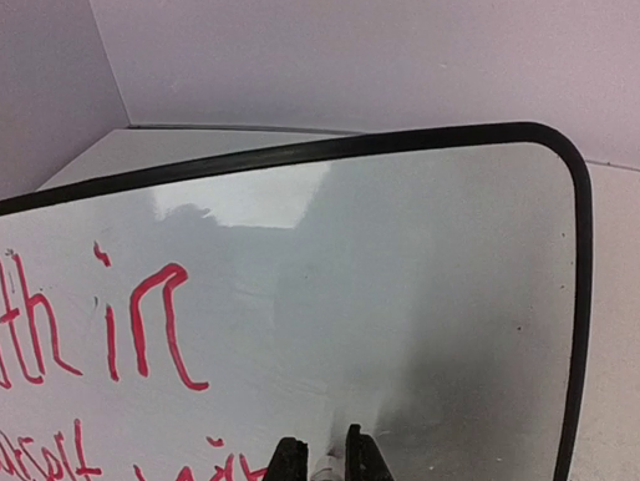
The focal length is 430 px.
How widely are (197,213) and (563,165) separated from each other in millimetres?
101

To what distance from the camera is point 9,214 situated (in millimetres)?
124

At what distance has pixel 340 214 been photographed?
4.37 inches

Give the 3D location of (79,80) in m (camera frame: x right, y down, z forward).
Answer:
(-0.443, -0.294, 0.669)

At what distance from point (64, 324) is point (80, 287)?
17 mm

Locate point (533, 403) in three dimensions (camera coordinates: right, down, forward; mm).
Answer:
(65, 50, 114)

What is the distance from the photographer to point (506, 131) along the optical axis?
0.338ft

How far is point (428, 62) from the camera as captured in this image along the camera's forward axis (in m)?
0.49

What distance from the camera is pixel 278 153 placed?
11.0cm

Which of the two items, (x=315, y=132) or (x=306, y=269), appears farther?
(x=315, y=132)

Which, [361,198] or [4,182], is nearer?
[361,198]

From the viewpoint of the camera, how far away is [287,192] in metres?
0.11

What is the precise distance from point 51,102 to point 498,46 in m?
0.70

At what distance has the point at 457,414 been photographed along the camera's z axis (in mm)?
117

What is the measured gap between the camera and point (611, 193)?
0.39 metres

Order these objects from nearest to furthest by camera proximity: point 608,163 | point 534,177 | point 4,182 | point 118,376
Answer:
point 534,177 → point 118,376 → point 608,163 → point 4,182

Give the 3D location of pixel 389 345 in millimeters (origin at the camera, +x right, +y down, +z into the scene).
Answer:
(19, 29, 116)

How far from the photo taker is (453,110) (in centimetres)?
51.4

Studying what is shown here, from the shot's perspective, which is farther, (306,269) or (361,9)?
(361,9)

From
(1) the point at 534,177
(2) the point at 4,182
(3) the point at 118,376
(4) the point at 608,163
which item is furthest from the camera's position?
(2) the point at 4,182

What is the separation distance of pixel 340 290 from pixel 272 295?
19 millimetres

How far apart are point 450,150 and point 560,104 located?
1.469 feet

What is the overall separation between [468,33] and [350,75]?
0.17m
